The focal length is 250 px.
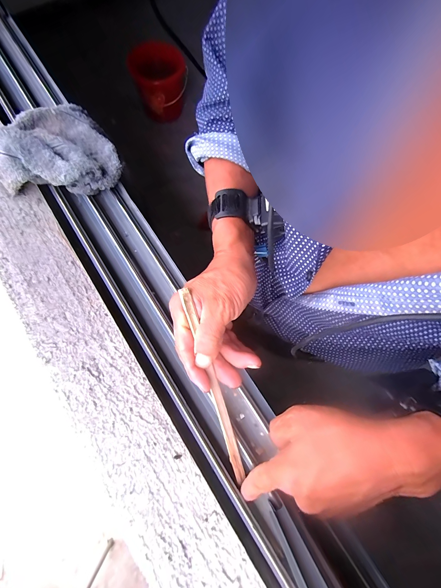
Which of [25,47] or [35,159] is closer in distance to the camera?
[35,159]

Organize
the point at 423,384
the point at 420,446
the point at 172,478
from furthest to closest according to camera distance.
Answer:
the point at 423,384
the point at 172,478
the point at 420,446

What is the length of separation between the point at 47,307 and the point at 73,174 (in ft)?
0.572

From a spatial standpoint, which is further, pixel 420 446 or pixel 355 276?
pixel 355 276

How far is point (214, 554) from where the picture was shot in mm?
282

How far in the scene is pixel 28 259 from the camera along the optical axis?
1.148ft

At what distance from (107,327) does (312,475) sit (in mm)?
274

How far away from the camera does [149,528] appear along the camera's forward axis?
0.284 metres

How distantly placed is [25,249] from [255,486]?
0.412 m

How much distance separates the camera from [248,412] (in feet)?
0.984

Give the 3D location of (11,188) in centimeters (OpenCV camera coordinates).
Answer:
(-29.0, -14.7, 34.5)

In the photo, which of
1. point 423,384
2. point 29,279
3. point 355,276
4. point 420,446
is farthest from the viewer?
point 423,384

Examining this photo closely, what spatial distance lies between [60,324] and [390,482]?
378mm

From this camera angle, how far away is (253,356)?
254 mm

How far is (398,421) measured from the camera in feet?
0.696

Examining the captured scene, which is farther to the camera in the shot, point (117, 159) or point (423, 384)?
point (423, 384)

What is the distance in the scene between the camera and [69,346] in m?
0.324

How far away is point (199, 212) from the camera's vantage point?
4.998 ft

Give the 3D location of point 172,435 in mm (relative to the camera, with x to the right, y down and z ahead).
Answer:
(-57, 167, 306)

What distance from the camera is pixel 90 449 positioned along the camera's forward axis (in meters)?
0.299

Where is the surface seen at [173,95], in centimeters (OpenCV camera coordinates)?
(-31.4, -131.0, 163.3)

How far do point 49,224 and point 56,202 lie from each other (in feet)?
0.123

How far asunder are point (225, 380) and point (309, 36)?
309mm
